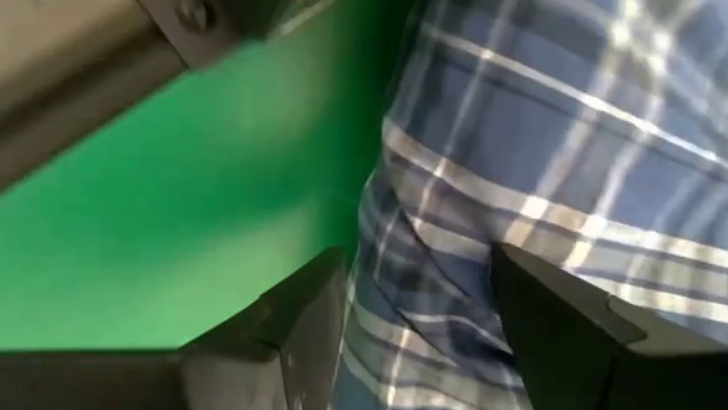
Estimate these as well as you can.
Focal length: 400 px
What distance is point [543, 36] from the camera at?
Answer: 97 mm
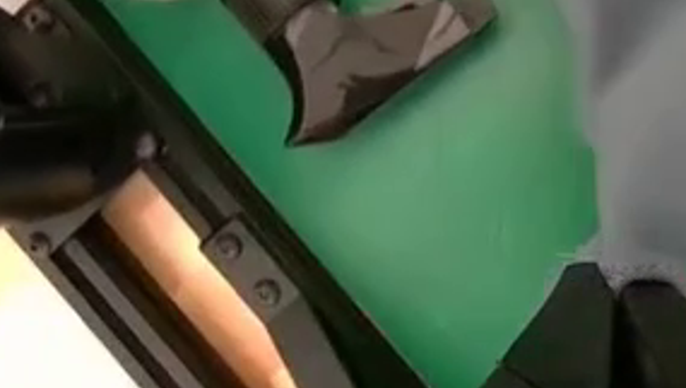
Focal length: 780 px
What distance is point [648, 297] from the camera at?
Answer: 86 mm
